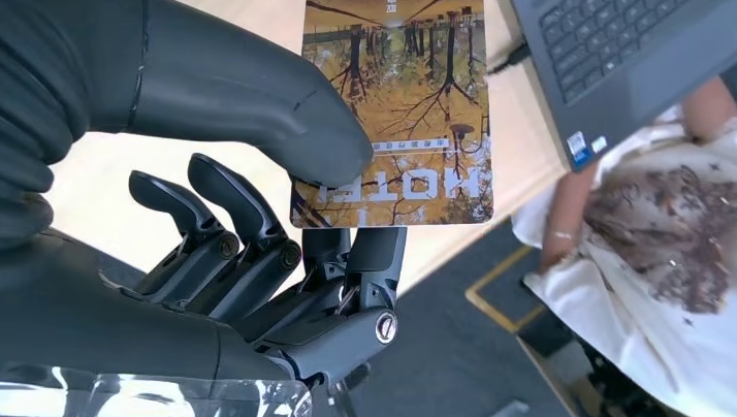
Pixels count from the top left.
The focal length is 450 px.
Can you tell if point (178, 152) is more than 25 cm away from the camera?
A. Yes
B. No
A
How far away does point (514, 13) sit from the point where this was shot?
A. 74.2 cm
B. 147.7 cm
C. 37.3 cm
C
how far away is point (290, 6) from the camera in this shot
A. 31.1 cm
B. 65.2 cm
A
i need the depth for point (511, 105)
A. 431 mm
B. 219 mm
A
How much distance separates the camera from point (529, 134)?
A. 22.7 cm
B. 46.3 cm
B
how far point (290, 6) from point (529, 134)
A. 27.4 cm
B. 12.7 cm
A
